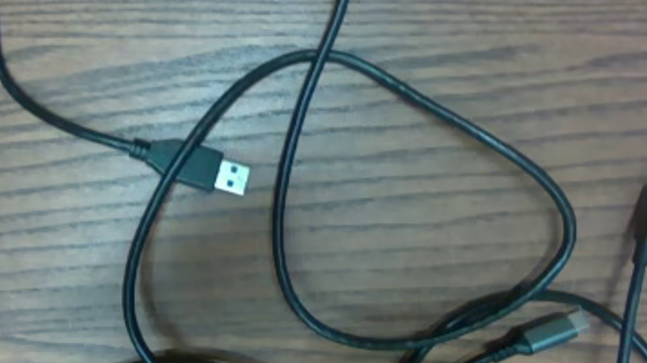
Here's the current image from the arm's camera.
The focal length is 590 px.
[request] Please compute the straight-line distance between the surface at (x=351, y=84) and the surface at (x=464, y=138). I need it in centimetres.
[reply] 5.1 cm
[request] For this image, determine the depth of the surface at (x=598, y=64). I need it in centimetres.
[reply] 25.9 cm
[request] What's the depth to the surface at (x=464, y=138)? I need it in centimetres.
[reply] 25.2 cm
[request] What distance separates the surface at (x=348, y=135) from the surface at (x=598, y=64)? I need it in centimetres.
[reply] 10.6 cm
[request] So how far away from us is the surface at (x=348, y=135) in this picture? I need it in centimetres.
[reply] 24.5 cm
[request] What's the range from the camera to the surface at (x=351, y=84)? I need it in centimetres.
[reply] 24.5 cm
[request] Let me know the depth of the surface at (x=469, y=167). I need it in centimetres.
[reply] 25.2 cm
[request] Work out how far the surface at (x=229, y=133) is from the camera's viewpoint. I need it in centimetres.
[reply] 23.8 cm
